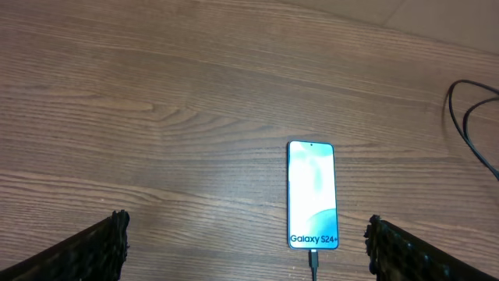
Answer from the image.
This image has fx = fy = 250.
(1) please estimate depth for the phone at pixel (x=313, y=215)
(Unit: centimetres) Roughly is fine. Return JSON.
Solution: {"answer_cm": 37}
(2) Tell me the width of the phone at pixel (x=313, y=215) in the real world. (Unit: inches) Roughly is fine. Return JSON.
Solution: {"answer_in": 3}
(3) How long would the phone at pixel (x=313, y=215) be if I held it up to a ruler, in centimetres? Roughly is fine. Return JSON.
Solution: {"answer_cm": 16}
